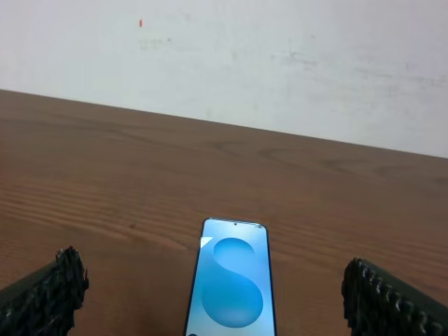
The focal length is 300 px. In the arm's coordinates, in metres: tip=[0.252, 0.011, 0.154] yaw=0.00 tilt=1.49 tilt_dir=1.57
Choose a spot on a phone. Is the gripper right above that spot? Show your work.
Phone: pixel (231, 285)
Going straight down, the gripper lands: below the image
Error right in the image ≈ 0.035 m
Error up in the image ≈ 0.121 m
Image right, in the arm's axes = (cos(yaw), sin(yaw)) = (cos(0.00), sin(0.00)) = (1.000, 0.000)
Image up, in the arm's axes = (-sin(yaw), cos(yaw)) = (0.000, 1.000)
Move = error right · image right + error up · image up = 0.035 · (1.000, 0.000) + 0.121 · (0.000, 1.000) = (0.035, 0.121) m
New position = tip + move = (0.252, 0.011) + (0.035, 0.121) = (0.287, 0.132) m
Distance to move = √(0.035² + 0.121²) = 0.126 m
Lined up (within 0.02 m)? 0.126 ≥ 0.02, so no
